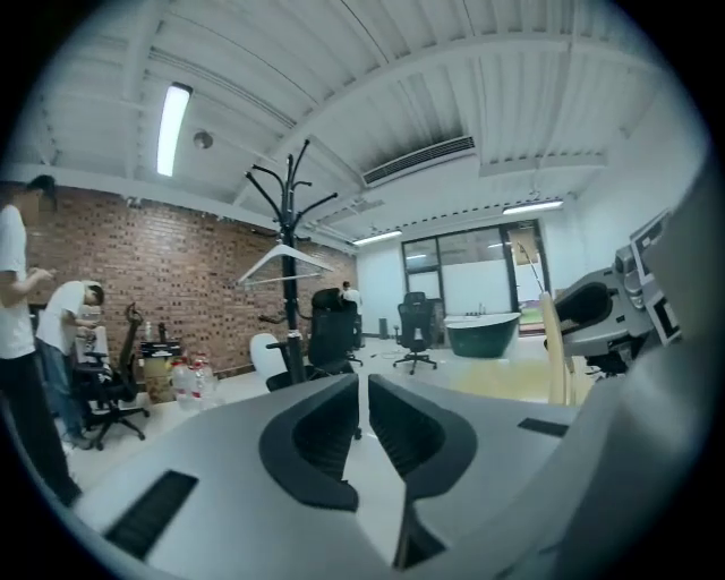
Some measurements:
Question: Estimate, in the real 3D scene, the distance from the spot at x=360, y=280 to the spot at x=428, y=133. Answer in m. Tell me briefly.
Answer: Best guess: 5.50 meters.

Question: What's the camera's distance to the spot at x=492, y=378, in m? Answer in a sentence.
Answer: That's 2.32 meters.

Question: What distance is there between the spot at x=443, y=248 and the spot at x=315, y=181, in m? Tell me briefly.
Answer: roughly 4.62 meters

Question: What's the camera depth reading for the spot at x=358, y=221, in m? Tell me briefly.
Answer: Approximately 5.04 meters.

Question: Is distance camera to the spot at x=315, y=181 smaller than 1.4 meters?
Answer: no

